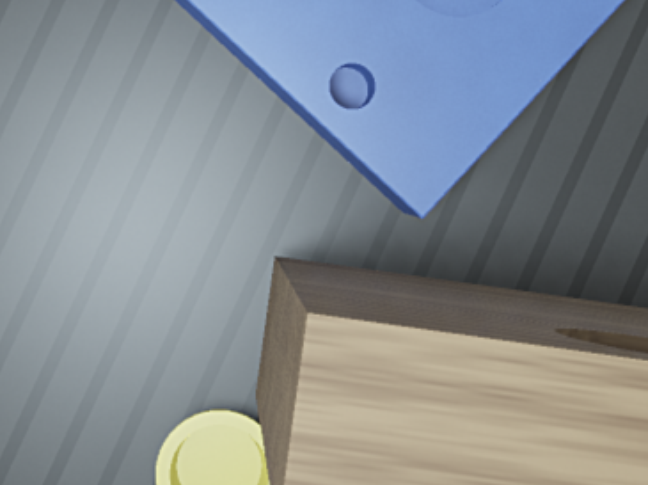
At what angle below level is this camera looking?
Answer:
About 85 degrees.
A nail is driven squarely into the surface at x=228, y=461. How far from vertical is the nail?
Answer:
About 0 degrees.
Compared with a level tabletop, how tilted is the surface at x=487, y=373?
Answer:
About 0 degrees.
